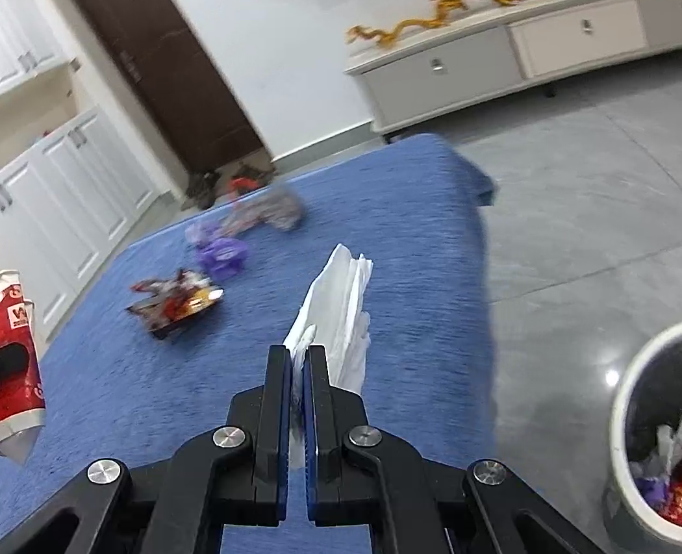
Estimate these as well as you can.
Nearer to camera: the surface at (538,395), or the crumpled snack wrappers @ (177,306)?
crumpled snack wrappers @ (177,306)

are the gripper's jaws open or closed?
closed, or nearly so

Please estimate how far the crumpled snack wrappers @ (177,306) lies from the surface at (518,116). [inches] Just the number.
58.9

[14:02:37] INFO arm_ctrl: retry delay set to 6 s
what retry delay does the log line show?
the retry delay is set to 6 s.

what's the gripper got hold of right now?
a crumpled white tissue

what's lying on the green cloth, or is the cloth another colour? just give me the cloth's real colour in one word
blue

